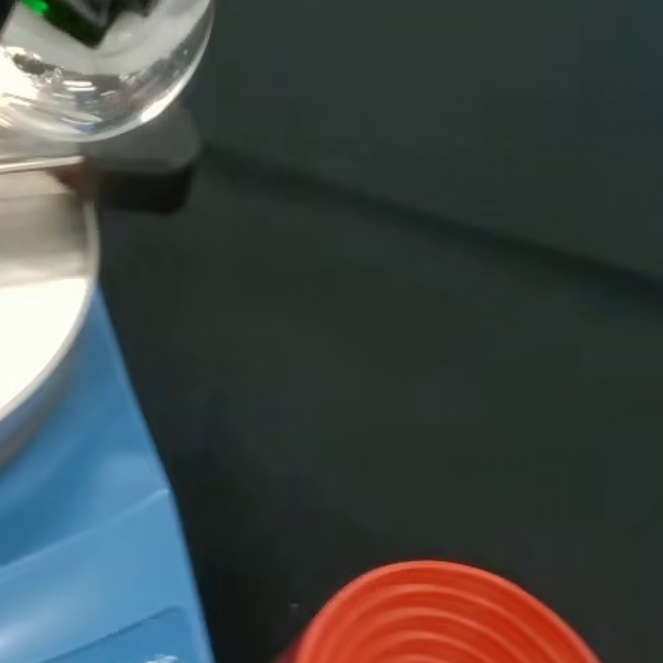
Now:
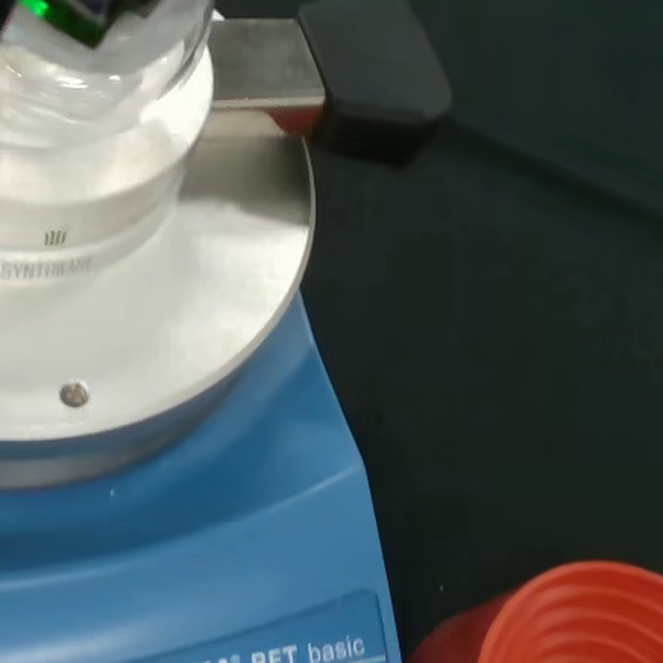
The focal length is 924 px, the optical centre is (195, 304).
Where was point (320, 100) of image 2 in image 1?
[77, 159]
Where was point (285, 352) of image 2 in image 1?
[98, 393]
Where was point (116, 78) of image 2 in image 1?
moved
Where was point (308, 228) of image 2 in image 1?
[89, 276]
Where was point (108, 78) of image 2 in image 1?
moved
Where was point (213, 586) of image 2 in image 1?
[17, 619]
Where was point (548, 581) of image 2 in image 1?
[367, 583]
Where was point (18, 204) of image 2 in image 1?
out of view
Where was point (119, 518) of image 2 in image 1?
out of view
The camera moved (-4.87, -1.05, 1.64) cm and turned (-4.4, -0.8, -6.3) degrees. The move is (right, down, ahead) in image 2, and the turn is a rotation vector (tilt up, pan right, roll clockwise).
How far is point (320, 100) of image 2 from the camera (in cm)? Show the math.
Match in image 1: (77, 159)
Lens distortion: small
With the camera's turn undone = (77, 159) rotated by (4.4, 0.8, 6.3) degrees = (109, 74)
Shift in x = 109 − 320 = -211 px
Pixels from centre = 109 − 195 = -86 px
Depth = (focal length × move right − pixels from centre × move ahead) ÷ shift = (924 × (-4.87) − (-86) × 1.64) ÷ (-211) = (-4499.88 − (-141.04)) ÷ (-211) = -4358.84 ÷ (-211) = 20.7 cm
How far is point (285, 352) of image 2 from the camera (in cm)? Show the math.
Match in image 1: (98, 393)
Lens distortion: small
With the camera's turn undone = (98, 393) rotated by (4.4, 0.8, 6.3) degrees = (106, 311)
Shift in x = 106 − 285 = -179 px
Pixels from centre = 106 − 195 = -89 px
Depth = (focal length × move right − pixels from centre × move ahead) ÷ shift = (924 × (-4.87) − (-89) × 1.64) ÷ (-179) = (-4499.88 − (-145.96)) ÷ (-179) = -4353.92 ÷ (-179) = 24.3 cm
